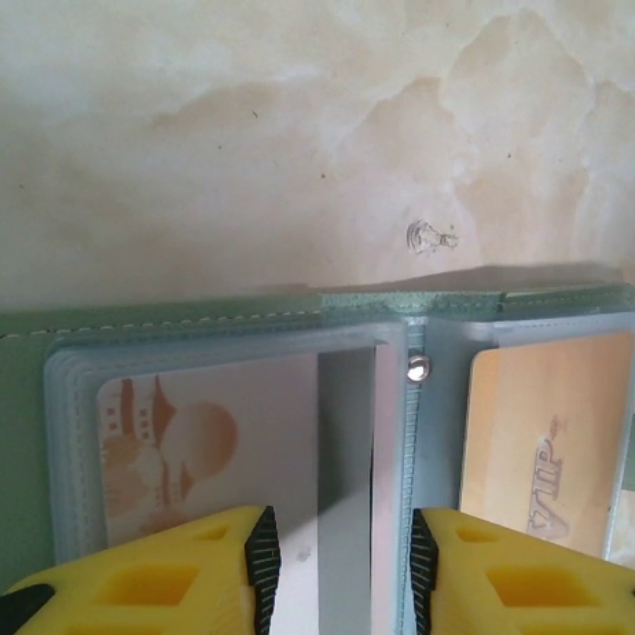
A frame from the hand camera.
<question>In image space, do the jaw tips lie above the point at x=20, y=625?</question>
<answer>yes</answer>
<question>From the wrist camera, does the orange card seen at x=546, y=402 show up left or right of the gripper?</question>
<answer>right</answer>
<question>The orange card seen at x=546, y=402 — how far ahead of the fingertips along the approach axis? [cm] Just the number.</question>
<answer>3.2</answer>
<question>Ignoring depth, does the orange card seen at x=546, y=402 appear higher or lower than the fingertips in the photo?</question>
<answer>higher</answer>
